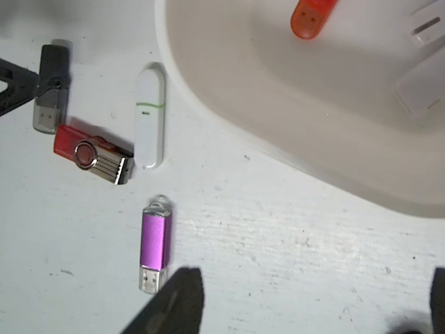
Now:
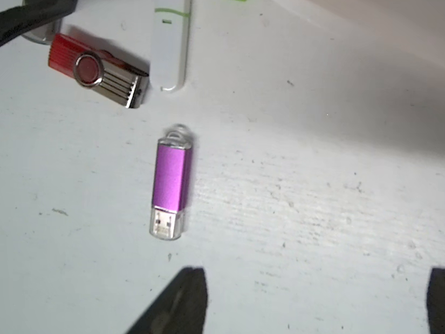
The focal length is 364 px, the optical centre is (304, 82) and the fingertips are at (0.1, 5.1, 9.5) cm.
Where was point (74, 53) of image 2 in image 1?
[74, 140]
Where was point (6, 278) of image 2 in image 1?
[24, 331]
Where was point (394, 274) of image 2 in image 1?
[340, 316]
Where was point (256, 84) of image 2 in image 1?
[220, 160]
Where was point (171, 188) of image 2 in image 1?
[155, 250]
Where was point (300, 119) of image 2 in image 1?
[256, 187]
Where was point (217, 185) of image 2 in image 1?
[193, 244]
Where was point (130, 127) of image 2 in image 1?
[121, 198]
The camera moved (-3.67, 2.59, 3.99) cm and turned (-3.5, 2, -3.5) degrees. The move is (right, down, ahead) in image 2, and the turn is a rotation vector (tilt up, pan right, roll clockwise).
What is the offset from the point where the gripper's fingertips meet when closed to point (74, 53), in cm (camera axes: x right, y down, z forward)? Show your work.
Match in image 1: (74, 140)
Lens distortion: small, but non-square pixels can throw off triangulation
Depth ~ 18.4 cm
Right of the camera = (x - centre x) * depth / focal length = (74 - 304) * 18.4 / 364 = -11.6 cm
Down from the camera = (y - centre y) * depth / focal length = (53 - 82) * 18.4 / 364 = -1.5 cm
Offset = (right, down, depth) - fingertips = (-11.6, -1.5, 18.4) - (0.1, 5.1, 9.5) = (-11.7, -6.6, 8.9) cm
Would closing now pinch that exact spot? no
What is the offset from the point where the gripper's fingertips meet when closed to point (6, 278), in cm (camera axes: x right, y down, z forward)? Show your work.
Match in image 1: (24, 331)
Lens distortion: small, but non-square pixels can throw off triangulation
Depth ~ 21.1 cm
Right of the camera ~ -17.4 cm
Down from the camera ~ 10.6 cm
Offset = (right, down, depth) - fingertips = (-17.4, 10.6, 21.1) - (0.1, 5.1, 9.5) = (-17.5, 5.5, 11.6) cm
Would closing now pinch that exact spot? no
